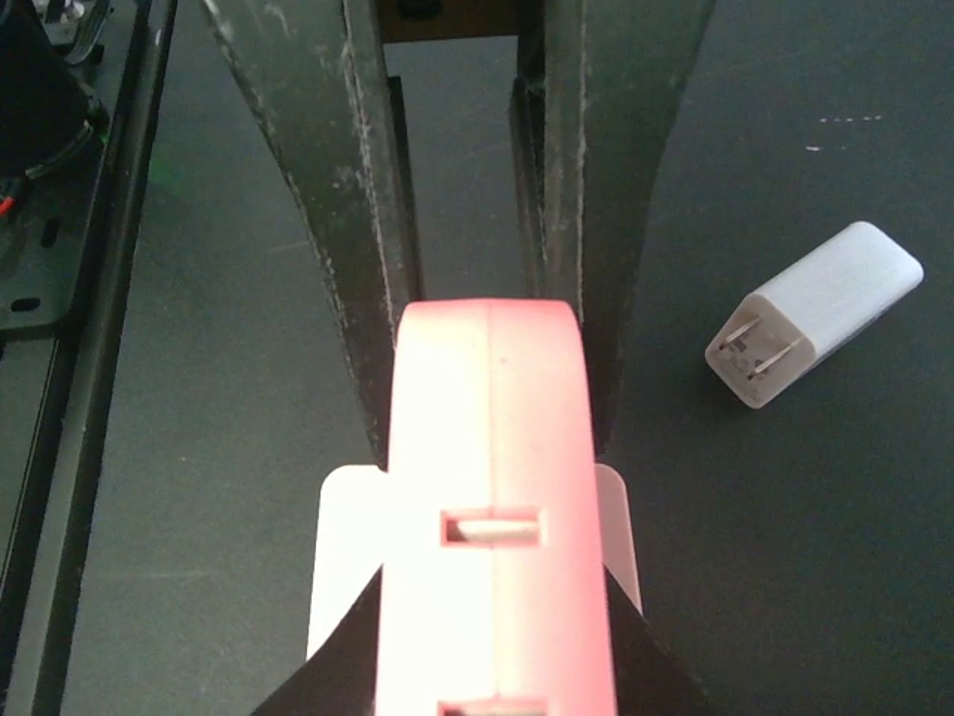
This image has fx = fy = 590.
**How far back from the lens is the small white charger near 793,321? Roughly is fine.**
It's roughly 17 centimetres from the lens.

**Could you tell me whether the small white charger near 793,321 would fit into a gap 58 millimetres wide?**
yes

